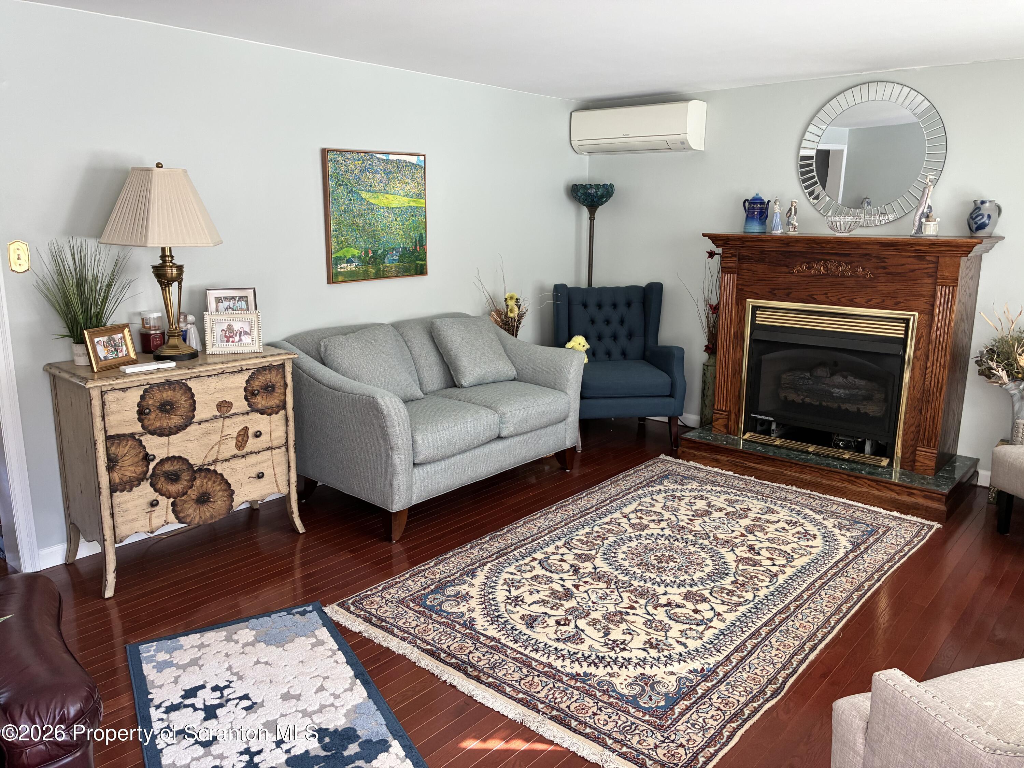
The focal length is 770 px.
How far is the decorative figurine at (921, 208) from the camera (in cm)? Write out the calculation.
Endpoints: (933, 174), (913, 235)
Actual span ≈ 33.6 cm
Span in pixels = √((933 - 913)² + (235 - 174)²) = 64 px
Distance = focal length × actual span / span in pixels = 770 × 33.6 / 64 = 404.2 cm
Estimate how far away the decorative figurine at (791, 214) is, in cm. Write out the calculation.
Endpoints: (791, 200), (792, 233)
Actual span ≈ 20.1 cm
Span in pixels = √((792 - 791)² + (233 - 200)²) = 33 px
Distance = focal length × actual span / span in pixels = 770 × 20.1 / 33 = 469.0 cm
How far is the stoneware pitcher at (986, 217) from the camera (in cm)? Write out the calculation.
Endpoints: (985, 199), (985, 236)
Actual span ≈ 18.8 cm
Span in pixels = 236 - 199 = 37 px
Distance = focal length × actual span / span in pixels = 770 × 18.8 / 37 = 391.2 cm
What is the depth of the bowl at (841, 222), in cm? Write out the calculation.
Endpoints: (826, 223), (863, 220)
Actual span ≈ 21.2 cm
Span in pixels = √((863 - 826)² + (223 - 220)²) = 37 px
Distance = focal length × actual span / span in pixels = 770 × 21.2 / 37 = 441.2 cm
